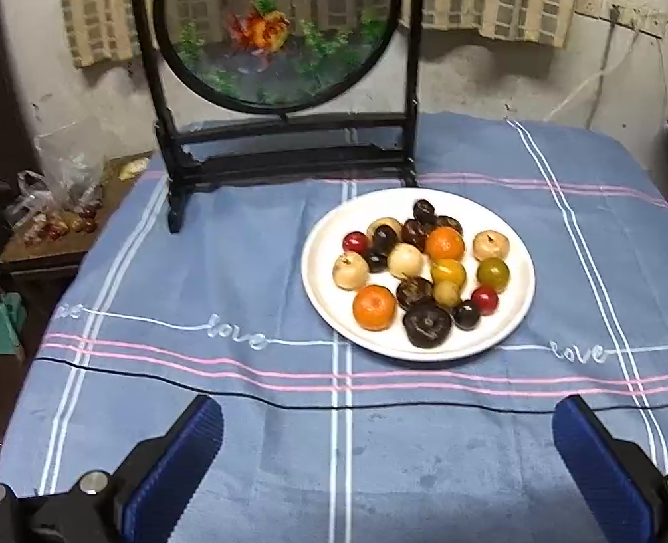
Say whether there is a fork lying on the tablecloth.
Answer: No, no fork is visible.
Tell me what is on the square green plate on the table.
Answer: The plate is round and white; it holds assorted fruit.
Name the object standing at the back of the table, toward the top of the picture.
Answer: It is a black-framed decorative screen with a goldfish and green plants on its round panel.
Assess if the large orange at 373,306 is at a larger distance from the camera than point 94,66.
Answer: no
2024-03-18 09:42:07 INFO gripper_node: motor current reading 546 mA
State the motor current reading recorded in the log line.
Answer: 546 mA
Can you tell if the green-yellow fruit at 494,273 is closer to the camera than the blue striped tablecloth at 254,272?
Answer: yes
